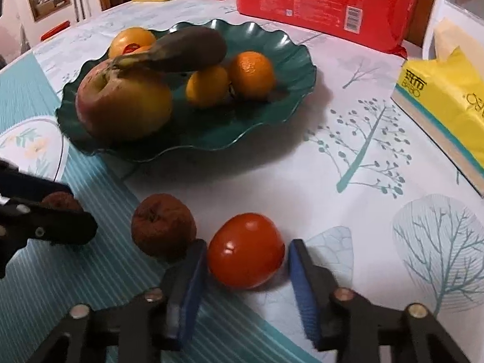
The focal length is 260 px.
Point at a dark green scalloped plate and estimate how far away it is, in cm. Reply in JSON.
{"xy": [215, 128], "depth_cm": 17.5}
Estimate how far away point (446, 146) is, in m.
0.169
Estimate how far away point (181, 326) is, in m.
0.066
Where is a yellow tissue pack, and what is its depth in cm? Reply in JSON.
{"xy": [447, 98], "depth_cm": 15.5}
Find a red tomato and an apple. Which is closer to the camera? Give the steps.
Red tomato: at (245, 253), depth ≈ 10.2 cm
Apple: at (117, 106), depth ≈ 13.0 cm
Comparison: 10.2 < 13.0
Answer: red tomato
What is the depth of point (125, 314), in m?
0.062
